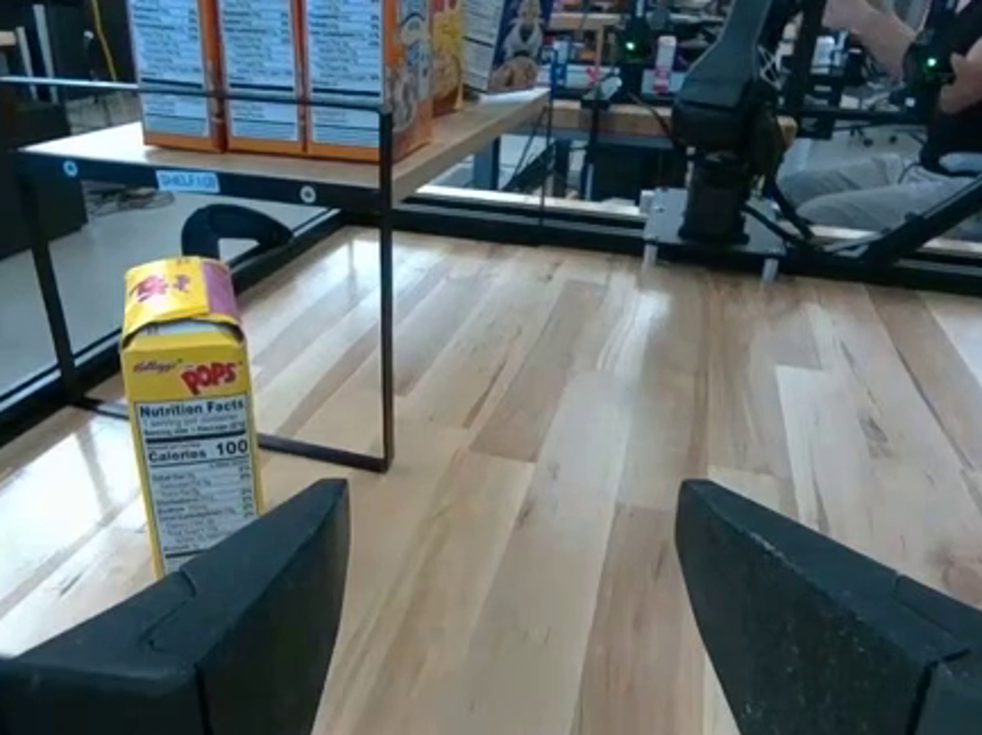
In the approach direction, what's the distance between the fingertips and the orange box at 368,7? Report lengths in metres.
0.259

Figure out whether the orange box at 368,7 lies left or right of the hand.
left

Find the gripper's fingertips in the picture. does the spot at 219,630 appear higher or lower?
lower

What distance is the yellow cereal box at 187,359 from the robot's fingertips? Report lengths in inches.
6.5

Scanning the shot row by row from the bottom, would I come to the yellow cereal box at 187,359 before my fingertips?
no

